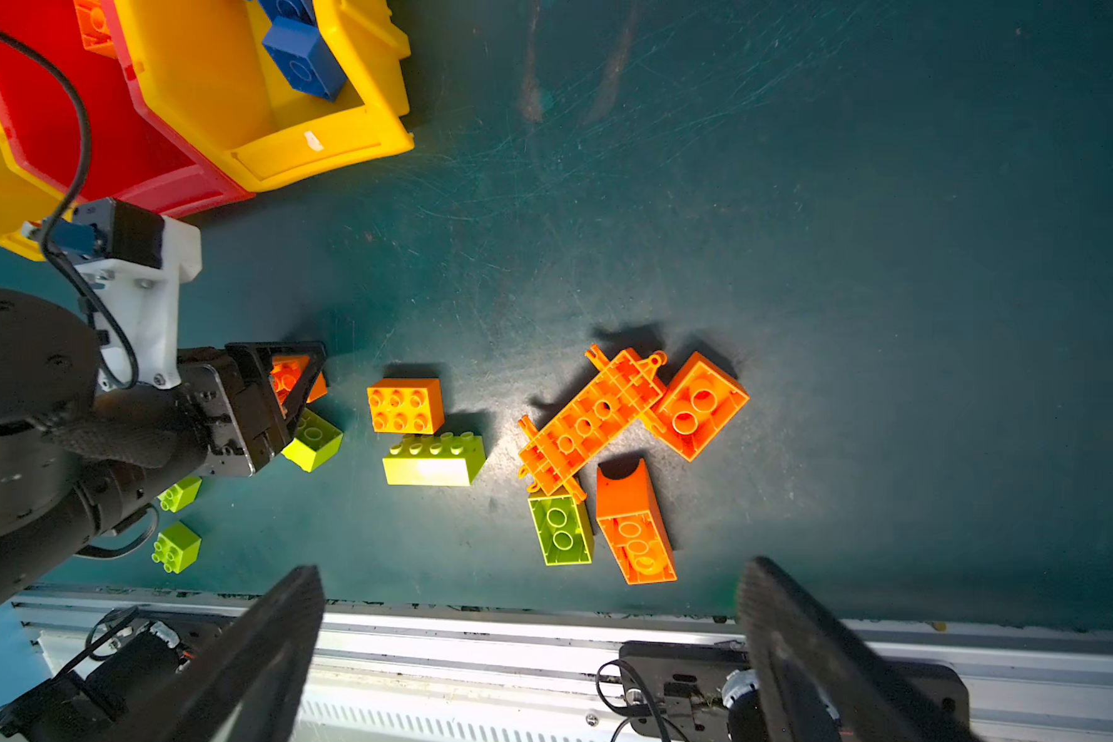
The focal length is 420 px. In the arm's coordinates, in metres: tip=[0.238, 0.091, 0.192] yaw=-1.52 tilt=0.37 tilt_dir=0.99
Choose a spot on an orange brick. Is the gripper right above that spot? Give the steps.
Orange brick: pixel (627, 504)
Where the gripper would land: (594, 367)
Error right in the picture ≈ 0.023 m
Error up in the picture ≈ -0.073 m
Picture right, in the arm's axes = (cos(yaw), sin(yaw)) = (cos(-1.52), sin(-1.52)) = (0.051, -0.999)
Picture up, in the arm's axes = (-sin(yaw), cos(yaw)) = (0.999, 0.051)
Move = error right · picture right + error up · picture up = 0.023 · (0.051, -0.999) + (-0.073) · (0.999, 0.051) = (-0.072, -0.027) m
Goal = tip + move = (0.238, 0.091) + (-0.072, -0.027) = (0.166, 0.064) m
Distance to move = √((-0.072)² + (-0.027)²) = 0.077 m
Lined up (within 0.02 m)? 0.077 ≥ 0.02, so no
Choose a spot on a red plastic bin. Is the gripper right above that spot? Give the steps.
Red plastic bin: pixel (139, 147)
Where the gripper would land: (594, 367)
Error right in the picture ≈ -0.337 m
Error up in the picture ≈ 0.129 m
Picture right, in the arm's axes = (cos(yaw), sin(yaw)) = (cos(-1.52), sin(-1.52)) = (0.051, -0.999)
Picture up, in the arm's axes = (-sin(yaw), cos(yaw)) = (0.999, 0.051)
Move = error right · picture right + error up · picture up = -0.337 · (0.051, -0.999) + 0.129 · (0.999, 0.051) = (0.112, 0.343) m
Goal = tip + move = (0.238, 0.091) + (0.112, 0.343) = (0.350, 0.434) m
Distance to move = √(0.112² + 0.343²) = 0.361 m
Lined up (within 0.02 m)? 0.361 ≥ 0.02, so no
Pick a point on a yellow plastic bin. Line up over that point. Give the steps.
Yellow plastic bin: pixel (264, 149)
Where the gripper would land: (594, 367)
Error right in the picture ≈ -0.193 m
Error up in the picture ≈ 0.116 m
Picture right, in the arm's axes = (cos(yaw), sin(yaw)) = (cos(-1.52), sin(-1.52)) = (0.051, -0.999)
Picture up, in the arm's axes = (-sin(yaw), cos(yaw)) = (0.999, 0.051)
Move = error right · picture right + error up · picture up = -0.193 · (0.051, -0.999) + 0.116 · (0.999, 0.051) = (0.106, 0.199) m
Goal = tip + move = (0.238, 0.091) + (0.106, 0.199) = (0.344, 0.290) m
Distance to move = √(0.106² + 0.199²) = 0.225 m
Lined up to begin with (within 0.02 m)? 0.225 ≥ 0.02, so no
